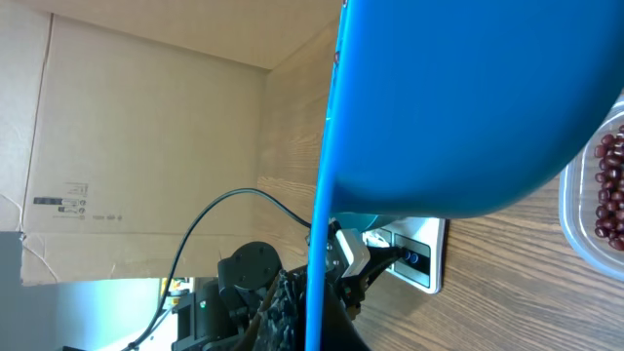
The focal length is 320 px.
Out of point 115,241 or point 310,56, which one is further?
point 115,241

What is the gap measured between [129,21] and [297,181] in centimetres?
63.9

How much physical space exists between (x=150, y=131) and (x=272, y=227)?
0.503m

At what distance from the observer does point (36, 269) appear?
2.985 ft

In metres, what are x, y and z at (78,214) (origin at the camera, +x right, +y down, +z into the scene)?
(-0.697, 0.120, 0.947)

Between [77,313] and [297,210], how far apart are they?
3.794 meters

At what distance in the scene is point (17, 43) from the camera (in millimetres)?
862

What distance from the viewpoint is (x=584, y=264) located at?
26.2 centimetres

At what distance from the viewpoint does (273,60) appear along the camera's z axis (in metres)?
0.999

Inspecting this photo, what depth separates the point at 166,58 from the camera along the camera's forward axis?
1.019 m

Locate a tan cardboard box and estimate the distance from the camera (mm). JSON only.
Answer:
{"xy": [147, 146], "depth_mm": 1017}

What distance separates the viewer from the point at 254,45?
2.978 ft

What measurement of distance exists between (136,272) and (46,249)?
10.07 inches

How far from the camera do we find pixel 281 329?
6.1cm

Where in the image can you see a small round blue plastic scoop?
(468, 97)

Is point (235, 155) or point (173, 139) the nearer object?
point (173, 139)

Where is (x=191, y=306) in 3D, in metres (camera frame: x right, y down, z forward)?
(-0.142, 0.160, 0.380)

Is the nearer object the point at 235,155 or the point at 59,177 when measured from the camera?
the point at 59,177

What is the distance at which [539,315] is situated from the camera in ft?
0.948
